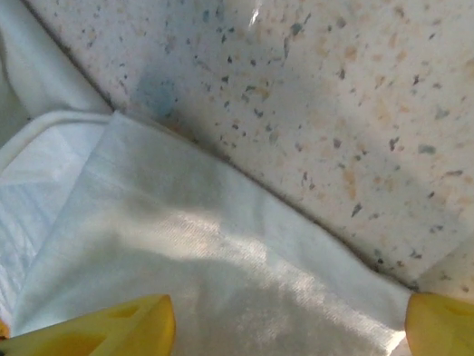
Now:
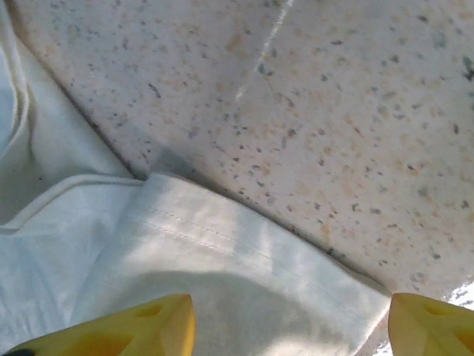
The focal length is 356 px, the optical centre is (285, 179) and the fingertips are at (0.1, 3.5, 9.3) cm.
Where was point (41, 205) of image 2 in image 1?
[16, 150]
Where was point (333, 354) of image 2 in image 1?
out of view
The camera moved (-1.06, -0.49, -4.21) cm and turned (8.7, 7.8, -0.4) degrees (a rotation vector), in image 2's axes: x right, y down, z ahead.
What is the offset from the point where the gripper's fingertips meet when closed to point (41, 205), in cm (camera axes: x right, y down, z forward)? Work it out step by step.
Same point in image 1: (16, 150)
Lens distortion: small
With the camera's turn undone = (16, 150) rotated by (-8.7, -7.8, 0.4) degrees = (-69, 202)
Shift in x = -69 - 41 = -110 px
Pixels from centre = -69 - 285 = -354 px
Depth = (focal length * move right - pixels from centre * move ahead) / shift = (356 * (-1.06) - (-354) * (-4.21)) / (-110) = (-377.36 - 1490.34) / (-110) = -1867.7 / (-110) = 17.0 cm
Right of the camera ≈ -11.8 cm
Down from the camera ≈ 1.3 cm
From the fingertips = (right, down, depth) - fingertips = (-11.8, 1.3, 17.0) - (0.1, 3.5, 9.3) = (-11.9, -2.2, 7.7) cm
Between the fingers? no
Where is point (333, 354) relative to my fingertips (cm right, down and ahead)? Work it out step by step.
Same point in image 1: out of view, so can't triangulate
Depth ≈ 13.6 cm
Right of the camera = (x - centre x) * depth / focal length = (333 - 285) * 13.6 / 356 = 1.8 cm
Down from the camera = (y - centre y) * depth / focal length = (354 - 179) * 13.6 / 356 = 6.7 cm
From the fingertips = (right, down, depth) - fingertips = (1.8, 6.7, 13.6) - (0.1, 3.5, 9.3) = (1.7, 3.2, 4.3) cm
Between the fingers? no
